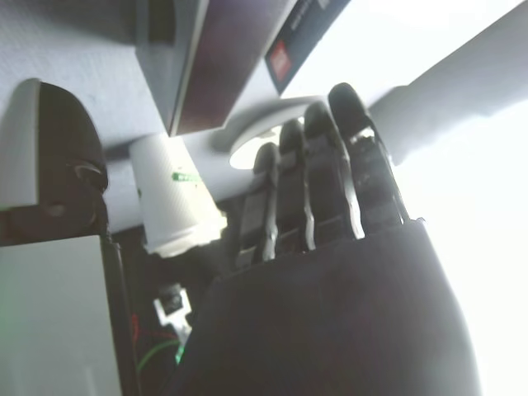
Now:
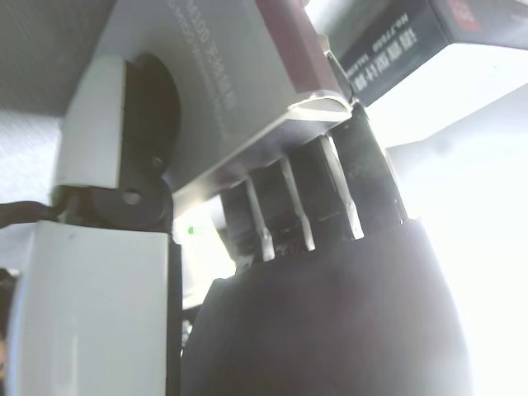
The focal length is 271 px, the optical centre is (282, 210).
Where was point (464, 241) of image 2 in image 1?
[453, 202]
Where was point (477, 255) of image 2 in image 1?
[465, 215]
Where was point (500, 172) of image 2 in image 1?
[487, 128]
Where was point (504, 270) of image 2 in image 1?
[491, 228]
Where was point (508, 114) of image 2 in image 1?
[495, 66]
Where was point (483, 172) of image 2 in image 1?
[471, 129]
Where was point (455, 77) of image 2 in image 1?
out of view
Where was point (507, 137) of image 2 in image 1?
[495, 91]
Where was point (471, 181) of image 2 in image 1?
[459, 139]
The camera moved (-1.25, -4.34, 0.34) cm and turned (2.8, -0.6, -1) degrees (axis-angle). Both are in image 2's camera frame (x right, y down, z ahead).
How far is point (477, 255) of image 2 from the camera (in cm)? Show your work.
Match in image 1: (465, 215)
Lens distortion: small
Without the rotation = (465, 215) rotated by (-2.8, 0.6, 1) degrees = (469, 232)
Parallax in y = 232 - 255 = -23 px
Pixels from centre = 232 - 210 = 22 px
Depth = (focal length × move down - pixels from centre × move ahead) / parallax = (271 × (-4.34) - 22 × 0.34) / (-23) = (-1176.14 - 7.48) / (-23) = -1183.62 / (-23) = 51.5 cm
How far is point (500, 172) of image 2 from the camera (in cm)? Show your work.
Match in image 1: (487, 128)
Lens distortion: small
Without the rotation = (487, 128) rotated by (-2.8, 0.6, 1) degrees = (490, 145)
Parallax in y = 145 - 172 = -27 px
Pixels from centre = 145 - 210 = -65 px
Depth = (focal length × move down - pixels from centre × move ahead) / parallax = (271 × (-4.34) - (-65) × 0.34) / (-27) = (-1176.14 - (-22.1)) / (-27) = -1154.04 / (-27) = 42.7 cm
